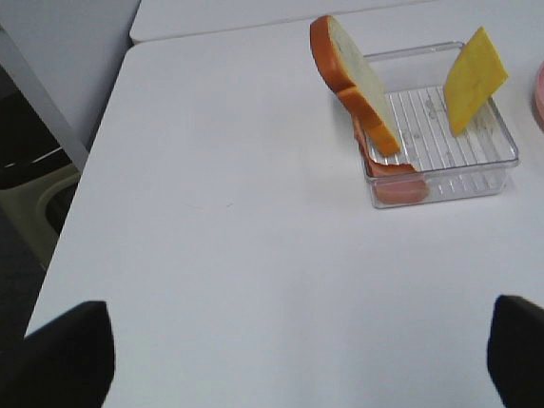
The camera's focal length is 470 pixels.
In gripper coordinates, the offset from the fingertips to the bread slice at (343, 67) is 1.6 in to the right, 1.6 in up and 12.5 in forward.
